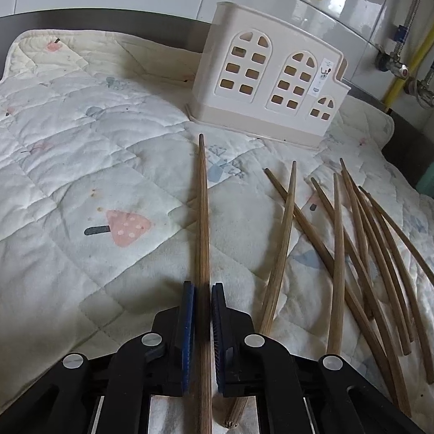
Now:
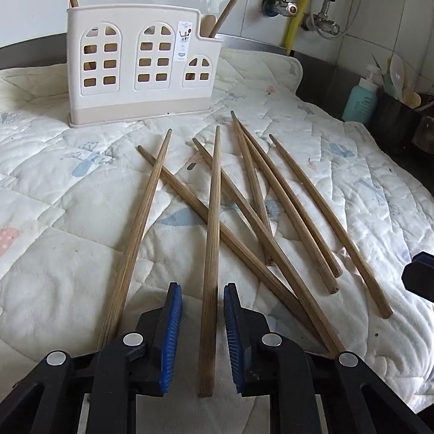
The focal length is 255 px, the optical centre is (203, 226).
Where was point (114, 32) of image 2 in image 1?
[266, 45]
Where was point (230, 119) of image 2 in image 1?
[339, 166]
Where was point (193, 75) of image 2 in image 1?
[318, 113]
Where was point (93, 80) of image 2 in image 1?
[231, 83]
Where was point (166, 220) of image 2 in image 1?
[299, 257]
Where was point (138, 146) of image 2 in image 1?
[265, 169]
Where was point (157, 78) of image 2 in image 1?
[288, 104]
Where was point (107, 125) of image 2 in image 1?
[230, 132]
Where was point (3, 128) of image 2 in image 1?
[113, 93]
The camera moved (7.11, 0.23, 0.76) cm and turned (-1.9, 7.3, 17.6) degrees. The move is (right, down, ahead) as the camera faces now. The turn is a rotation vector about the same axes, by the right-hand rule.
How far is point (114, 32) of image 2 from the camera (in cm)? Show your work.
In image 1: (266, 45)
Lens distortion: too large to triangulate
Depth ≈ 19.4 cm
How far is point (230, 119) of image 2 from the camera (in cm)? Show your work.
In image 1: (339, 166)
Lens distortion: too large to triangulate
Depth ≈ 31.8 cm
